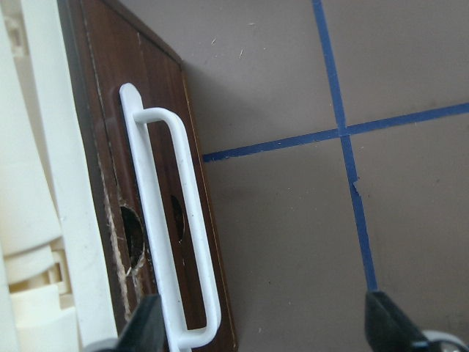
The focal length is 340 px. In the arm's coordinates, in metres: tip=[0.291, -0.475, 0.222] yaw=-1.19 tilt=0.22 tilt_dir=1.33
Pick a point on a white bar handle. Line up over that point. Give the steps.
White bar handle: pixel (183, 339)
Spot straight below the gripper: (285, 233)
Error right in the picture ≈ -0.062 m
Error up in the picture ≈ -0.050 m
Picture right, in the arm's axes = (cos(yaw), sin(yaw)) = (cos(-1.19), sin(-1.19)) = (0.372, -0.928)
Picture up, in the arm's axes = (-sin(yaw), cos(yaw)) = (0.928, 0.372)
Move = error right × picture right + error up × picture up = -0.062 × (0.372, -0.928) + (-0.050) × (0.928, 0.372) = (-0.069, 0.039) m
New position = tip + move = (0.291, -0.475) + (-0.069, 0.039) = (0.222, -0.436) m
Distance to move = √((-0.069)² + 0.039²) = 0.079 m
Already lined up (within 0.02 m)? 0.079 ≥ 0.02, so no
